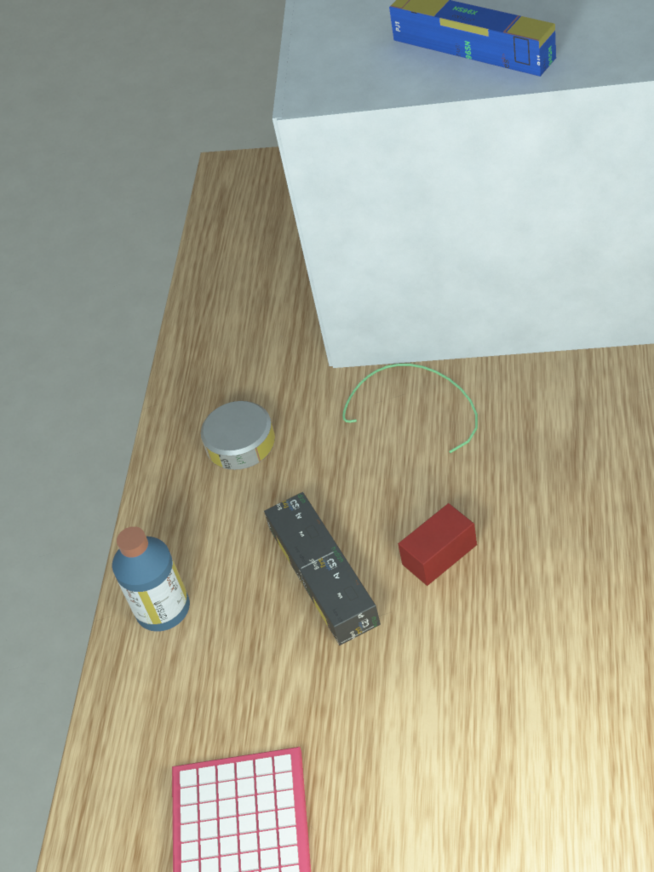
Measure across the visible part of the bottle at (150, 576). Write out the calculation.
True span ≈ 6.1 cm
Edge pixels: (121, 590), (175, 566)
Span in pixels = √((175 − 121)² + (590 − 566)²) = 59 px
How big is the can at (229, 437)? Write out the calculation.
True span ≈ 8.2 cm
Edge pixels: (205, 446), (271, 424)
Span in pixels = √((271 − 205)² + (446 − 424)²) = 70 px
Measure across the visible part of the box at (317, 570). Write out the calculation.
True span ≈ 5.2 cm
Edge pixels: (301, 580), (342, 555)
Span in pixels = √((342 − 301)² + (580 − 555)²) = 48 px
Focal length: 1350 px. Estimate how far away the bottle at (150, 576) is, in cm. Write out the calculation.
Depth = focal length × true span ÷ span in pixels = 1350 × 6.1 ÷ 59 = 139.6 cm
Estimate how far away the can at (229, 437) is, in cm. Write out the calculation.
Depth = focal length × true span ÷ span in pixels = 1350 × 8.2 ÷ 70 = 158.1 cm
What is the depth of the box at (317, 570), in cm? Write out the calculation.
Depth = focal length × true span ÷ span in pixels = 1350 × 5.2 ÷ 48 = 146.2 cm
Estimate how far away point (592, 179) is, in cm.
143.9
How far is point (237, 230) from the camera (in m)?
1.883
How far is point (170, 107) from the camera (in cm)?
346.3
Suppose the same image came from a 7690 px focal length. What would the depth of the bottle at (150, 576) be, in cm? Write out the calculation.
Depth = focal length × true span ÷ span in pixels = 7690 × 6.1 ÷ 59 = 795.1 cm
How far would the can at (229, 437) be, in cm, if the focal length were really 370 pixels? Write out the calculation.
Depth = focal length × true span ÷ span in pixels = 370 × 8.2 ÷ 70 = 43.3 cm
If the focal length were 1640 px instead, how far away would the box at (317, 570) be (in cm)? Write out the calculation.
Depth = focal length × true span ÷ span in pixels = 1640 × 5.2 ÷ 48 = 177.7 cm
